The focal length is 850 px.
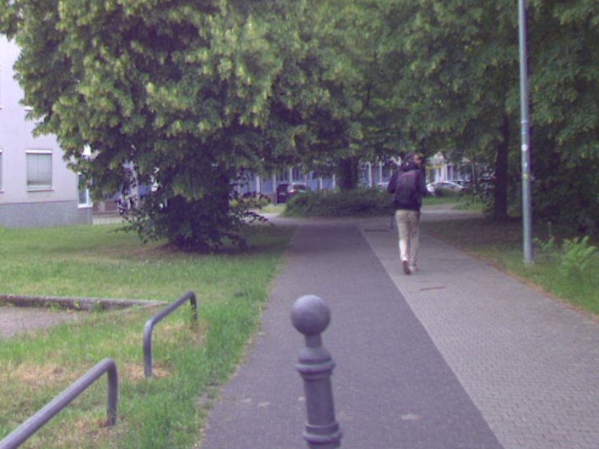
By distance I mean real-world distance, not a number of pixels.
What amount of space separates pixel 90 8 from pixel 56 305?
6944mm

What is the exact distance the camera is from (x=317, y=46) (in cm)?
1563

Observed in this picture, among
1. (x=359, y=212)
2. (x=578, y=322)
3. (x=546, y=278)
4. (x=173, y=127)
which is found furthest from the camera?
(x=359, y=212)

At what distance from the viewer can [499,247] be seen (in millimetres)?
17502

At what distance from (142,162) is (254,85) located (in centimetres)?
254

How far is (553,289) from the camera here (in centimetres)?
1096

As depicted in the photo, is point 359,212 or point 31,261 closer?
point 31,261

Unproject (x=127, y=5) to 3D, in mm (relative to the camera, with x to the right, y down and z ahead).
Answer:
(-2921, -3635, 14039)

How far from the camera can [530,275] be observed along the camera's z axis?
39.6ft

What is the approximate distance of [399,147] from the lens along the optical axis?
143 feet

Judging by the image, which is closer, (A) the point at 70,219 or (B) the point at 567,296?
(B) the point at 567,296

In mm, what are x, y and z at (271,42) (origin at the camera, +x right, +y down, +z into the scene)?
(-539, -3307, 15758)

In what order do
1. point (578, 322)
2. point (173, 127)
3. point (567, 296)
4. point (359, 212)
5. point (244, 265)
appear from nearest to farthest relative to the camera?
1. point (578, 322)
2. point (567, 296)
3. point (173, 127)
4. point (244, 265)
5. point (359, 212)

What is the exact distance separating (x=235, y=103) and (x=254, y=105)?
44 cm

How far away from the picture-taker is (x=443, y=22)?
15081mm

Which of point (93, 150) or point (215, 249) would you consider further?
point (215, 249)

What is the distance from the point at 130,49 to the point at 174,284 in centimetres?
503

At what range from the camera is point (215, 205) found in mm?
17710

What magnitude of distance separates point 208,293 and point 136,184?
6279mm

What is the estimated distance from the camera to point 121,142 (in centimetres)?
1505

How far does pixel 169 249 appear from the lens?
1755 centimetres

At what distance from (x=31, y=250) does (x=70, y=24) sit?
7474 mm

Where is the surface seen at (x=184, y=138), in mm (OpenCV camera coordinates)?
(-1983, -1443, 14470)
